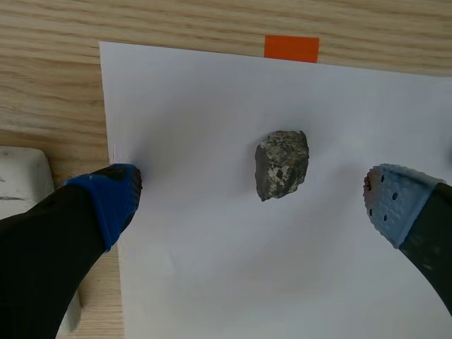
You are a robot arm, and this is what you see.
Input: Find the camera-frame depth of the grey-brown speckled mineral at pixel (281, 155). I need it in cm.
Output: Maybe 10.5 cm.
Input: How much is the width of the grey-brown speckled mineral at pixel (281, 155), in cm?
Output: Around 2.0 cm, I'd say.
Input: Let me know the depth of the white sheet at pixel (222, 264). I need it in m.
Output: Close to 0.147 m.
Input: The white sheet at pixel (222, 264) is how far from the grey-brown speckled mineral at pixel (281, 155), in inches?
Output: Looks like 2.9 in.
